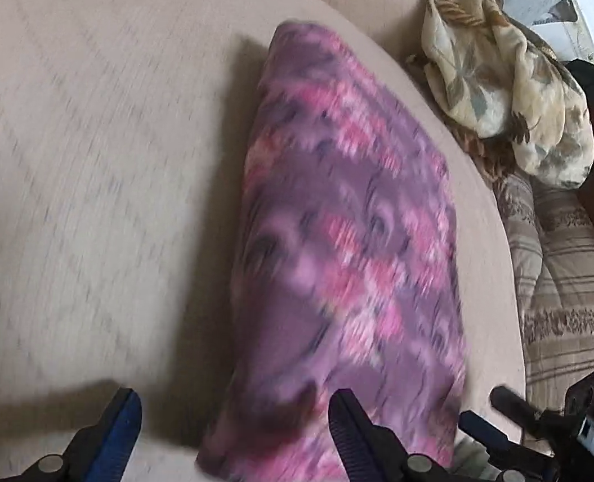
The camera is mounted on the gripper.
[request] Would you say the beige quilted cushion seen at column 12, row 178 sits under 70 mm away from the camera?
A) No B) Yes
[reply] A)
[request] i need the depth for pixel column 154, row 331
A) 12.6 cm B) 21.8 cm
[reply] A)
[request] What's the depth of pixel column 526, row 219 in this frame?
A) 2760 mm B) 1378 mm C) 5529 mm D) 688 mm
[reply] D)
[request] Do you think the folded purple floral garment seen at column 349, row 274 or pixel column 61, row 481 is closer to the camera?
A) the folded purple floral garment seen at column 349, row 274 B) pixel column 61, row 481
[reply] B)
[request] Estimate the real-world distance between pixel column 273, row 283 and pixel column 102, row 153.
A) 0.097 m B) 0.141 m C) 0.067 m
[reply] A)
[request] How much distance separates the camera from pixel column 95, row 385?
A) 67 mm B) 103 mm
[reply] B)
